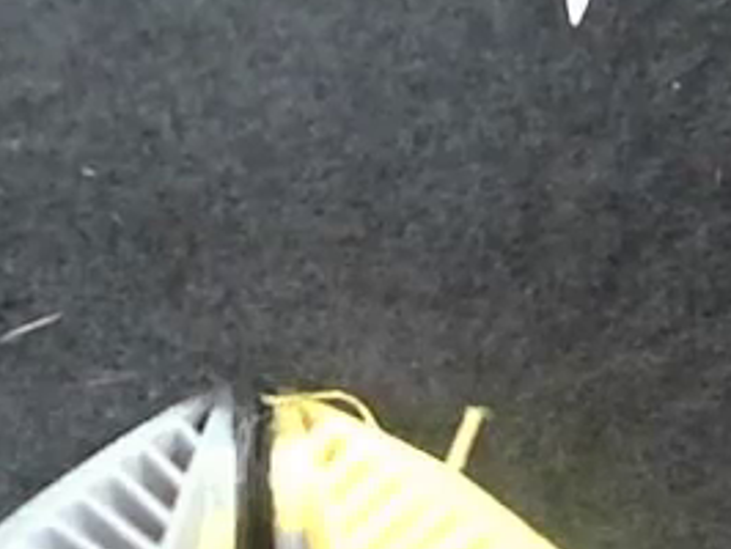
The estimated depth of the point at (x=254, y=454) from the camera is 5.7 in.
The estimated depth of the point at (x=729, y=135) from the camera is 5.6 in.
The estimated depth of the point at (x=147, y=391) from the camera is 5.8 in.
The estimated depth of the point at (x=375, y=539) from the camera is 4.2 in.
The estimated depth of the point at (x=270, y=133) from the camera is 5.4 in.
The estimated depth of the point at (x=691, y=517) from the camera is 6.2 in.
